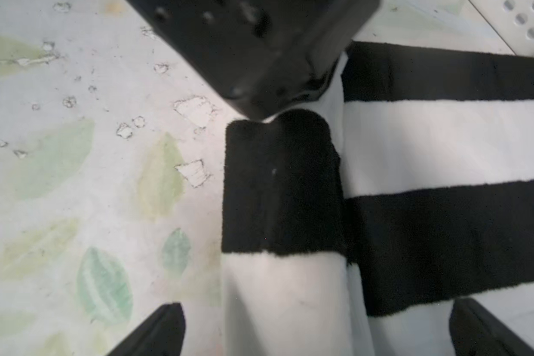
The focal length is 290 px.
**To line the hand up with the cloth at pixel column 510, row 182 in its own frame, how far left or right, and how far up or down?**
Shift 144 millimeters to the right and 28 millimeters down.

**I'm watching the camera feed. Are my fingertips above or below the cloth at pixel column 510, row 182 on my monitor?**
The fingertips appear below the cloth at pixel column 510, row 182 in the 2D image.

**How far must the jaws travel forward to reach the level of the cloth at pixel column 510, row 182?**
Around 114 millimeters forward.

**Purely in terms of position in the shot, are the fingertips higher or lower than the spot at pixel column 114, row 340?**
The fingertips are higher in the shot.

